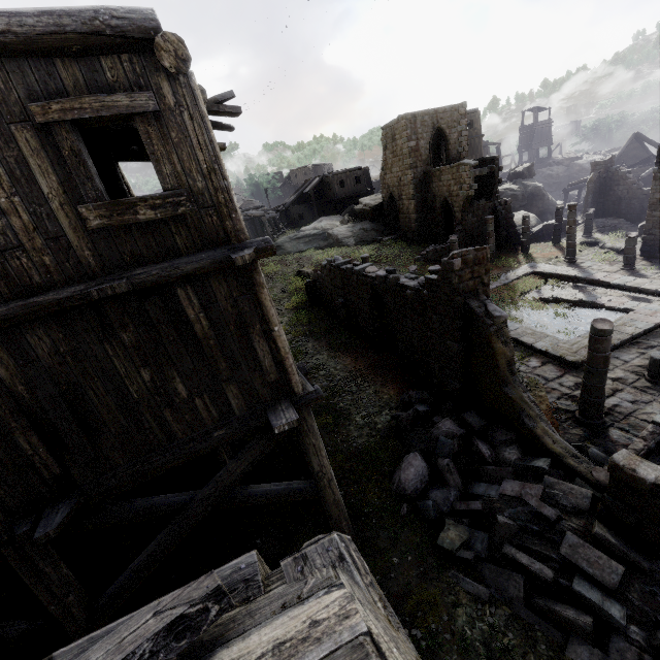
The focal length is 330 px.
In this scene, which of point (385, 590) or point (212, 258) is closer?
point (212, 258)

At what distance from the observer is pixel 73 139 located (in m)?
3.97

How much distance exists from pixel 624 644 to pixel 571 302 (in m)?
16.8

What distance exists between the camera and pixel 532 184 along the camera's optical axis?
3619 cm

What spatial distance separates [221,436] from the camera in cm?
565

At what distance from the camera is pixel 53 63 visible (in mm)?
3791

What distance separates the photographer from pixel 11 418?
14.4 feet

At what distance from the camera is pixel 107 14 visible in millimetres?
3838

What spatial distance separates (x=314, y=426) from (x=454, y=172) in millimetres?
25528

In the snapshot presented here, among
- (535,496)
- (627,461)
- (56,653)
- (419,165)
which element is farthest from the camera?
(419,165)

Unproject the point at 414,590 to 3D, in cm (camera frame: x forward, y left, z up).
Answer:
(672, -171, -530)

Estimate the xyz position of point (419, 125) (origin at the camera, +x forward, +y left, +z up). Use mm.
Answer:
(27469, -7425, 17039)

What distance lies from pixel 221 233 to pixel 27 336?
284 cm

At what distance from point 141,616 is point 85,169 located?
15.4ft

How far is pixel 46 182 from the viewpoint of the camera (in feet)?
13.2

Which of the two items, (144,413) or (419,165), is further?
(419,165)

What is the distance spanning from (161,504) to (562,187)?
62.7 m

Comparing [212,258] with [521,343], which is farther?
[521,343]

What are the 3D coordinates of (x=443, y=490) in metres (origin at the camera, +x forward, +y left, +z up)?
(8.38, -2.89, -4.07)

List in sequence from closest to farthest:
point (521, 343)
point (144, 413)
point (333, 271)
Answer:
point (144, 413) < point (521, 343) < point (333, 271)

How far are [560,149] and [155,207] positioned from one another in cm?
9171

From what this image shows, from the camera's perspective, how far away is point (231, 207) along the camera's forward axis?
4.87 meters

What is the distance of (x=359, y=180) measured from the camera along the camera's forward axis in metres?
43.4
